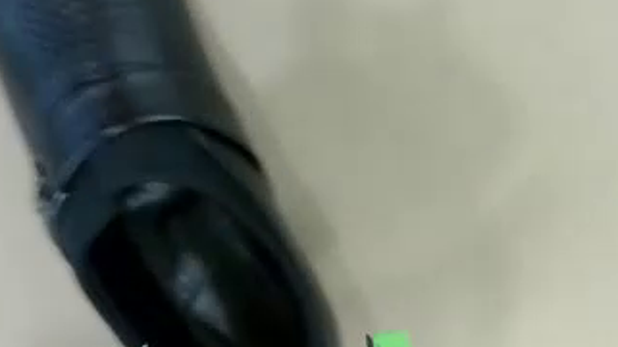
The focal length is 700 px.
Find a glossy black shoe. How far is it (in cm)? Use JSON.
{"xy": [158, 209], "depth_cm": 21.3}
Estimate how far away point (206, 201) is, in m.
0.21
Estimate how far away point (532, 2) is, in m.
0.28
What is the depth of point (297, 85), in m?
0.29
